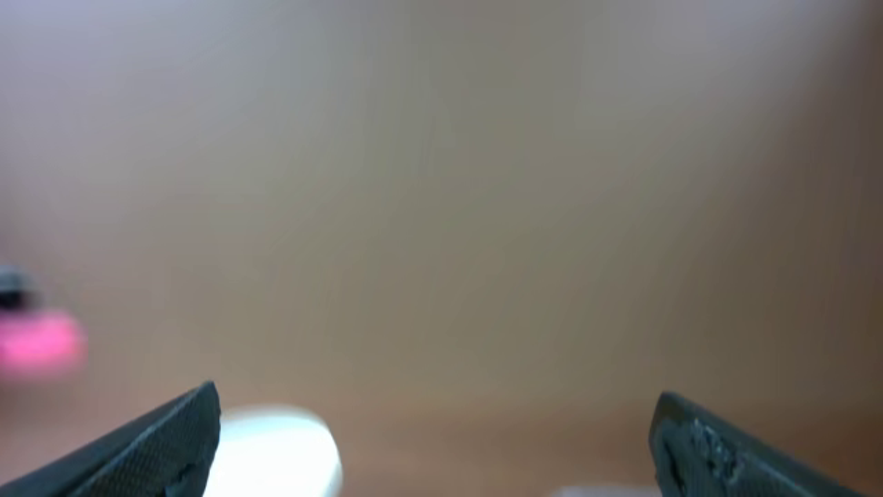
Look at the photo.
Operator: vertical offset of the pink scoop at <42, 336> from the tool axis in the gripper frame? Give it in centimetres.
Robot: 13 down
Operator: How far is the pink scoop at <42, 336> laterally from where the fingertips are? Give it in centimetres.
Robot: 31 to the left
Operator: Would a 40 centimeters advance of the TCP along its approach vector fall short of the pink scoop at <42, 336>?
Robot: No.
